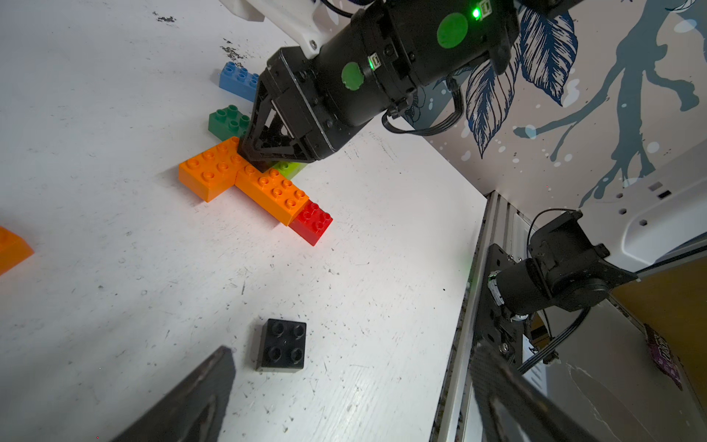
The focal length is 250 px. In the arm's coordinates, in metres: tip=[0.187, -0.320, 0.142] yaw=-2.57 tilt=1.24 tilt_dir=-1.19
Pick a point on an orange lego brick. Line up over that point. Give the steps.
Orange lego brick: at (268, 188)
Spot straight below the gripper: (268, 400)
Gap right in the image ≈ -0.043 m
Gap up in the image ≈ 0.151 m
Image right, in the arm's axes = (cos(yaw), sin(yaw)) = (cos(-2.57), sin(-2.57)) = (-0.841, -0.541)
Image up, in the arm's axes = (-sin(yaw), cos(yaw)) = (0.541, -0.841)
Move = gap right * image right + gap up * image up = -0.043 * (-0.841, -0.541) + 0.151 * (0.541, -0.841) = (0.118, -0.104) m
New position = tip + move = (0.187, -0.320) + (0.118, -0.104) = (0.305, -0.424) m
Distance to move = sqrt(0.118^2 + (-0.104)^2) = 0.157 m
Lined up before the move (within 0.02 m)? 0.157 >= 0.02, so no
